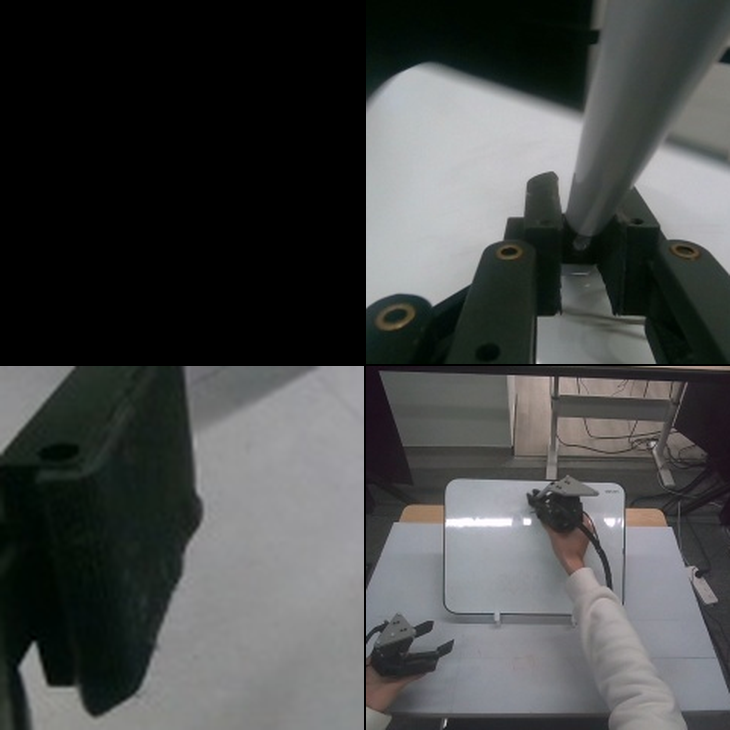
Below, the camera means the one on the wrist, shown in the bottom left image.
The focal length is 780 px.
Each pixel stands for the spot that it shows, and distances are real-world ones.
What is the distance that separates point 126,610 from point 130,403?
0.075 feet

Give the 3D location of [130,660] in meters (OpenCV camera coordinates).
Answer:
(-0.005, 0.012, 0.090)

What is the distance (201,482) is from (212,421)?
1.6cm

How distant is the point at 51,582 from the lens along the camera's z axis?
87 mm

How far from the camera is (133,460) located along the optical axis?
0.089 metres

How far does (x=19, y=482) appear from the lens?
8.4cm

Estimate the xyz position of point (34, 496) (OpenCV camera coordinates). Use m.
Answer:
(-0.014, -0.005, 0.083)

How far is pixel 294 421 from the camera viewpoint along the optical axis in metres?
0.176

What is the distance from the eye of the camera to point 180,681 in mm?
152

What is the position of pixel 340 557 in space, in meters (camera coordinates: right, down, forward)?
(0.032, 0.002, 0.159)

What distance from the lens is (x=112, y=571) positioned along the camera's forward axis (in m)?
0.084

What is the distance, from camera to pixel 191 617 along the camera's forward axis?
15.7 centimetres

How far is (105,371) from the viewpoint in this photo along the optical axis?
98 mm

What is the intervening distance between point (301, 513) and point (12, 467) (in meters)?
0.092

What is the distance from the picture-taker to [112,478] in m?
0.082

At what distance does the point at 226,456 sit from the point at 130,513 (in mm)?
89

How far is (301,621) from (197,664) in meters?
0.021
